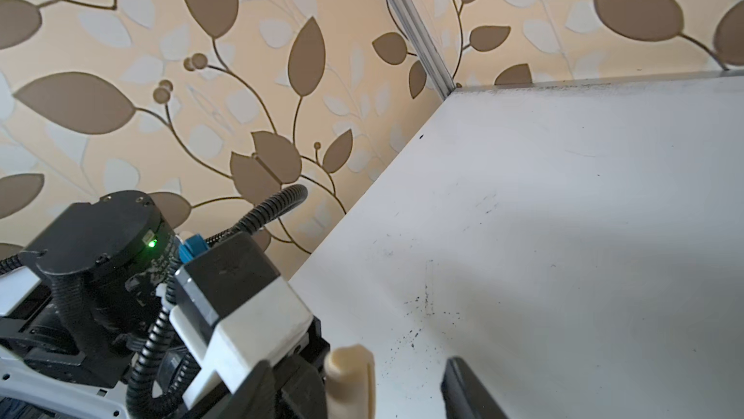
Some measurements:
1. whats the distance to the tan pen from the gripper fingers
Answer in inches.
0.2 inches
